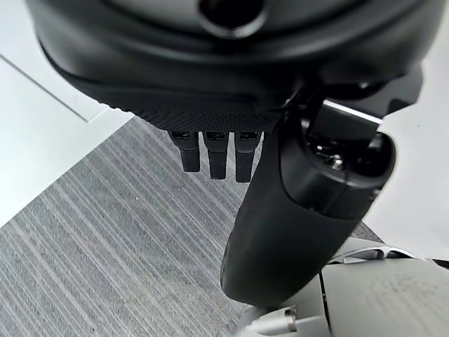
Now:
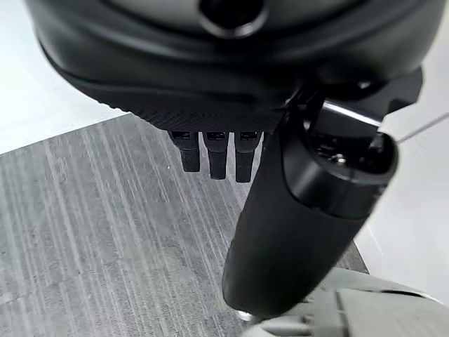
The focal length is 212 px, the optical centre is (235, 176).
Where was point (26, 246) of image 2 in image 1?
[35, 323]
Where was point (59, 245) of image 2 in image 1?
[64, 311]
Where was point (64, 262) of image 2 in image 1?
[75, 325]
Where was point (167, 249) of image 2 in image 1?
[166, 276]
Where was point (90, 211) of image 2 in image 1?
[80, 269]
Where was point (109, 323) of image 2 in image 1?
out of view
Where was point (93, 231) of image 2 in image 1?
[90, 286]
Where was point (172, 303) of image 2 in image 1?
[190, 322]
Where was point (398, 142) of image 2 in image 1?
hidden
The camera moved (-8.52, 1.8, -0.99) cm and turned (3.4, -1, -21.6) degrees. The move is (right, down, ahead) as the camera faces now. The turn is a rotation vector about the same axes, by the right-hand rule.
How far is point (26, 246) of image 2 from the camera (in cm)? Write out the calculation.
Same point in image 1: (35, 323)
Lens distortion: too large to triangulate
Depth ~ 54.1 cm
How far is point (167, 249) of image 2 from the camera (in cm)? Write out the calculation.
Same point in image 1: (166, 276)
Lens distortion: small
With the camera's turn undone = (166, 276) rotated by (-3.4, 1, 21.6) degrees = (133, 258)
Disparity in x = 133 - 167 = -34 px
Pixels from centre = 133 - 235 = -102 px
Depth = (focal length * move right - pixels from centre * move ahead) / disparity = (212 * (-8.52) - (-102) * (-0.99)) / (-34) = (-1806.24 - 100.98) / (-34) = -1907.22 / (-34) = 56.1 cm
